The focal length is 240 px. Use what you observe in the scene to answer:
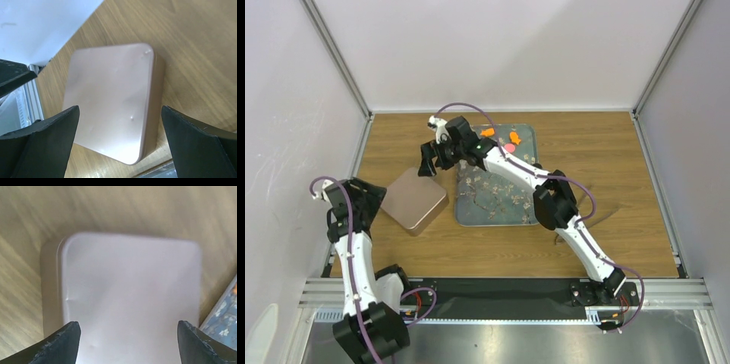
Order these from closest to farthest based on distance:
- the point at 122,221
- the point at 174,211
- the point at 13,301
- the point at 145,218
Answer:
1. the point at 13,301
2. the point at 122,221
3. the point at 145,218
4. the point at 174,211

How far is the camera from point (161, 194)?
0.342 m

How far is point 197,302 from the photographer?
0.302 meters

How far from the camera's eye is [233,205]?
444 millimetres

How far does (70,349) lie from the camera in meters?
0.127

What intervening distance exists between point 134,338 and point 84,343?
0.189ft

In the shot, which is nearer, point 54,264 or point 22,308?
point 54,264

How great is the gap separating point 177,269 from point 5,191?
0.193 metres

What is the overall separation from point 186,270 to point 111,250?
0.108 metres

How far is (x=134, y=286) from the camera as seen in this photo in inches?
9.57

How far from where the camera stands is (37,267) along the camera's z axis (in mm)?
253

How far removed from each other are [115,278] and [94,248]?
35 mm

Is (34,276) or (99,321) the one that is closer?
(99,321)

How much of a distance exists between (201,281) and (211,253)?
5.4 centimetres

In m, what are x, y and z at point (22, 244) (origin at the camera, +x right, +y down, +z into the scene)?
(-0.095, -0.030, 0.245)

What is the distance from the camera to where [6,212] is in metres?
0.236

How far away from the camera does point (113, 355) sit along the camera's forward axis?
0.233m

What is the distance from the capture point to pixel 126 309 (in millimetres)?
239

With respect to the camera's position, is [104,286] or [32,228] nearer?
[104,286]

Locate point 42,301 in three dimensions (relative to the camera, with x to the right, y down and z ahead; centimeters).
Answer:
(-7.9, 2.8, 25.3)

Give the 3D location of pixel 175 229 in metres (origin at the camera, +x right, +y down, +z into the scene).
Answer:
(0.086, -0.068, 0.361)

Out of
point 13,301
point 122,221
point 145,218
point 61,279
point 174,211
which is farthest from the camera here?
point 174,211

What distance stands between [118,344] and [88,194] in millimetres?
170
